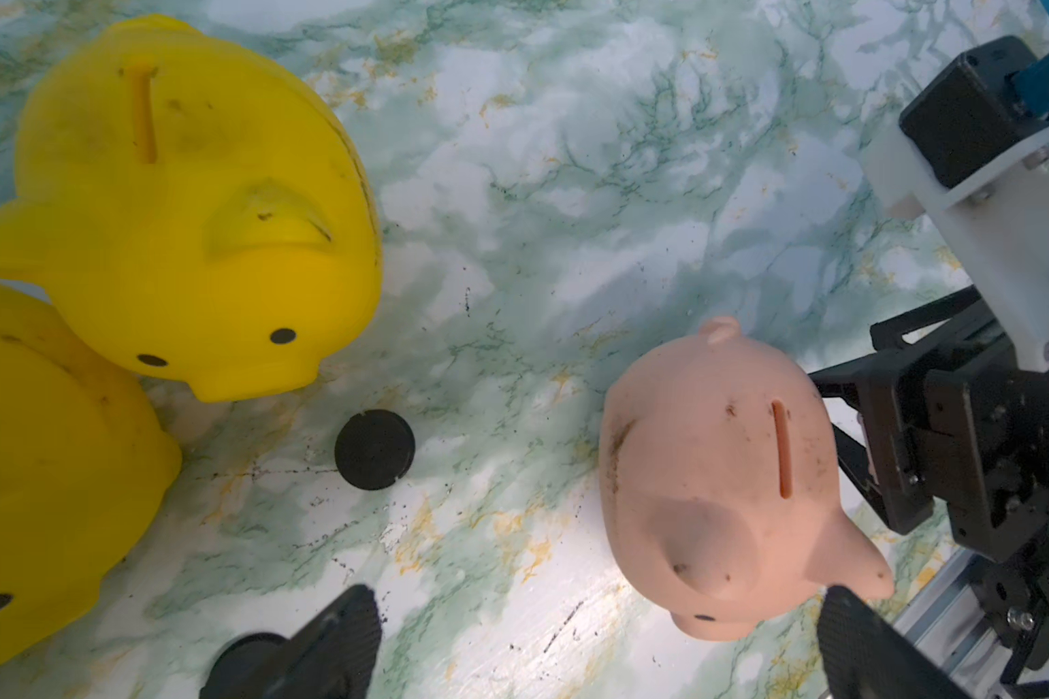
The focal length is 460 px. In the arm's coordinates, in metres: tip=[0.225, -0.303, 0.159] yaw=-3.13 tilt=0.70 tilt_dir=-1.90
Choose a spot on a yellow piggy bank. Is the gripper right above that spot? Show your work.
Yellow piggy bank: at (188, 224)
Going straight down, the gripper lands at: (511, 511)
Offset right in the image: about -0.103 m
Offset up in the image: about 0.088 m
Image right, in the arm's axes = (cos(yaw), sin(yaw)) = (cos(-3.13), sin(-3.13)) = (-1.000, -0.012)
Image up, in the arm's axes = (-sin(yaw), cos(yaw)) = (0.012, -1.000)
Move = offset right * image right + offset up * image up = -0.103 * (-1.000, -0.012) + 0.088 * (0.012, -1.000) = (0.104, -0.087) m
Goal = tip + move = (0.225, -0.303) + (0.104, -0.087) = (0.329, -0.390) m
Length of the move = sqrt(0.104^2 + (-0.087)^2) = 0.136 m
Lined up (within 0.02 m)? 0.136 >= 0.02, so no
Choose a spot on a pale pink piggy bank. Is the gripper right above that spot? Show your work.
Pale pink piggy bank: at (728, 527)
Going straight down, the gripper lands at: (511, 511)
Offset right in the image: about 0.055 m
Offset up in the image: about 0.008 m (as if seen from straight overhead; perspective puts the point's pixel below the landing spot)
Image right, in the arm's axes = (cos(yaw), sin(yaw)) = (cos(-3.13), sin(-3.13)) = (-1.000, -0.012)
Image up, in the arm's axes = (-sin(yaw), cos(yaw)) = (0.012, -1.000)
Move = offset right * image right + offset up * image up = 0.055 * (-1.000, -0.012) + 0.008 * (0.012, -1.000) = (-0.055, -0.009) m
Goal = tip + move = (0.225, -0.303) + (-0.055, -0.009) = (0.170, -0.312) m
Length of the move = sqrt((-0.055)^2 + (-0.009)^2) = 0.056 m
Lined up (within 0.02 m)? 0.056 >= 0.02, so no
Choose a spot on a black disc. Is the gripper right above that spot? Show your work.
Black disc: at (374, 442)
Going straight down, the gripper lands at: (511, 511)
Offset right in the image: about -0.067 m
Offset up in the image: about 0.033 m
Image right, in the arm's axes = (cos(yaw), sin(yaw)) = (cos(-3.13), sin(-3.13)) = (-1.000, -0.012)
Image up, in the arm's axes = (-sin(yaw), cos(yaw)) = (0.012, -1.000)
Move = offset right * image right + offset up * image up = -0.067 * (-1.000, -0.012) + 0.033 * (0.012, -1.000) = (0.067, -0.032) m
Goal = tip + move = (0.225, -0.303) + (0.067, -0.032) = (0.292, -0.335) m
Length of the move = sqrt(0.067^2 + (-0.032)^2) = 0.074 m
Lined up (within 0.02 m)? 0.074 >= 0.02, so no
